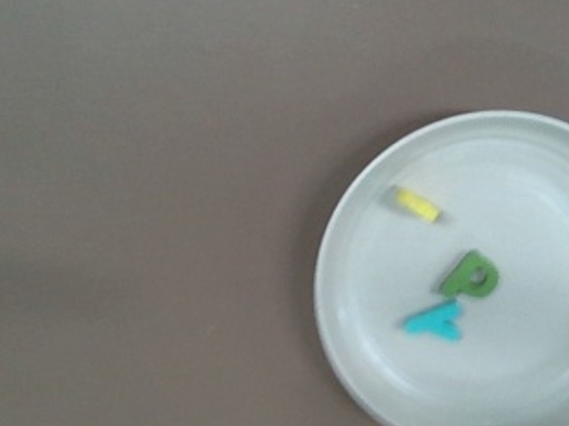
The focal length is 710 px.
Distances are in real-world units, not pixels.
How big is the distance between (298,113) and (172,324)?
0.148 metres

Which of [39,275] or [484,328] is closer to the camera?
[484,328]

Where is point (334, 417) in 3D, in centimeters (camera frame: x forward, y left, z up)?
(43.1, -3.1, -12.7)

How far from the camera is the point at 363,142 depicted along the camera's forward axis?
40.1cm

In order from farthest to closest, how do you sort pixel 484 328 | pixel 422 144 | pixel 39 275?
1. pixel 39 275
2. pixel 484 328
3. pixel 422 144

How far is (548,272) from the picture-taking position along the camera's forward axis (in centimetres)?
39.7

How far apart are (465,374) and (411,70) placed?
18.3 cm

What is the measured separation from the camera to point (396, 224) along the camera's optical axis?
1.311 feet

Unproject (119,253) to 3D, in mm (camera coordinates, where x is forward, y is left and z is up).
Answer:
(428, 96, -25)

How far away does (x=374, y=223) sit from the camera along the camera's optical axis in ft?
1.303

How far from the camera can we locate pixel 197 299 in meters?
0.428

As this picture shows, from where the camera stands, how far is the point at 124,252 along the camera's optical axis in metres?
0.427

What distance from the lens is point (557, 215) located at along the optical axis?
0.390 meters

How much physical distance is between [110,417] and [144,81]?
208 millimetres

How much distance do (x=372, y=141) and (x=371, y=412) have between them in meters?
0.159

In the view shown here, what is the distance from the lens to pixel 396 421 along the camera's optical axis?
40.9cm

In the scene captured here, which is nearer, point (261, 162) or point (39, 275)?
point (261, 162)

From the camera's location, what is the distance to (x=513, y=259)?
0.398 meters

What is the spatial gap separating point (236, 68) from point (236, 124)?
31 mm

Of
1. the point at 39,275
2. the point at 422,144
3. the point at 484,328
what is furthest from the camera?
the point at 39,275

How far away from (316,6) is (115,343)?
23.1 centimetres

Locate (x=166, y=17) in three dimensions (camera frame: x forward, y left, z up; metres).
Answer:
(0.401, 0.063, 0.107)

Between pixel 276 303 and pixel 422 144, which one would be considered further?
pixel 276 303
